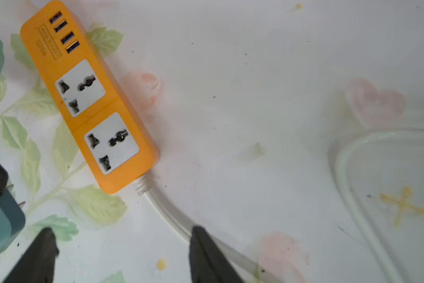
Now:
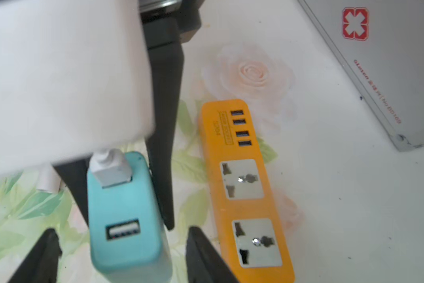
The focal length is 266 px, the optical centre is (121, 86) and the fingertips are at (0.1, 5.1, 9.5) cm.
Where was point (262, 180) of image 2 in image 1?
[100, 76]
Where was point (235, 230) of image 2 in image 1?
[89, 143]
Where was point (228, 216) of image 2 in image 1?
[80, 133]
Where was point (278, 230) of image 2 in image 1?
[128, 117]
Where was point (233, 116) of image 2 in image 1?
[53, 24]
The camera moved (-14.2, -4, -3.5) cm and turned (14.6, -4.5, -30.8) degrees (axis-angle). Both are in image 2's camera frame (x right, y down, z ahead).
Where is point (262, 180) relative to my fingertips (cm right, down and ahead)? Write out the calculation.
In image 1: (100, 76)
Lens distortion: small
With the camera's turn undone = (100, 76) rotated by (-14.6, 4.5, 30.8) degrees = (110, 137)
Parallax in x = 110 - 262 = -152 px
Pixels from centre = 110 - 121 = -11 px
Depth = (focal length * move right - pixels from centre * move ahead) / parallax = (266 * (-14.2) - (-11) * (-3.5)) / (-152) = (-3777.2 - 38.5) / (-152) = -3815.7 / (-152) = 25.1 cm
Right of the camera ≈ 13.3 cm
Down from the camera ≈ 8.3 cm
From the fingertips = (right, down, depth) - fingertips = (13.3, 8.3, 25.1) - (0.1, 5.1, 9.5) = (13.2, 3.2, 15.6) cm
Would the fingertips close on that exact spot? no
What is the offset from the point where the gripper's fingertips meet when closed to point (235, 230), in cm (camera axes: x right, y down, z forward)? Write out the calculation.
In image 1: (89, 143)
Lens distortion: small
With the camera's turn undone = (89, 143) rotated by (-14.6, 4.5, 30.8) degrees = (62, 194)
Parallax in x = 62 - 235 = -173 px
Pixels from centre = 62 - 121 = -59 px
Depth = (focal length * move right - pixels from centre * move ahead) / parallax = (266 * (-14.2) - (-59) * (-3.5)) / (-173) = (-3777.2 - 206.5) / (-173) = -3983.7 / (-173) = 23.0 cm
Right of the camera ≈ 9.9 cm
Down from the camera ≈ 11.6 cm
From the fingertips = (right, down, depth) - fingertips = (9.9, 11.6, 23.0) - (0.1, 5.1, 9.5) = (9.8, 6.5, 13.5) cm
Would the fingertips close on that exact spot? no
